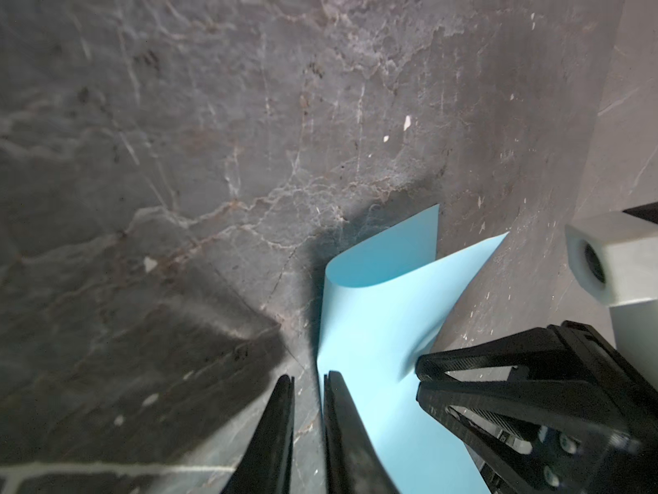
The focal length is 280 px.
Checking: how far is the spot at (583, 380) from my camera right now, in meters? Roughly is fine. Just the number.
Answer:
0.14
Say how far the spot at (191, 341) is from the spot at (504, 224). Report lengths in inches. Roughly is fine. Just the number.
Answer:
11
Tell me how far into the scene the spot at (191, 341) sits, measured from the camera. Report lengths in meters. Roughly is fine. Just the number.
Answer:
0.07
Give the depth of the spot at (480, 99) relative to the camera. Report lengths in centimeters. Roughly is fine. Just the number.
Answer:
17
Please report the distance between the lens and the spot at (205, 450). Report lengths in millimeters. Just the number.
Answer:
86
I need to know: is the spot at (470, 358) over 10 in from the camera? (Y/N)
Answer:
N.
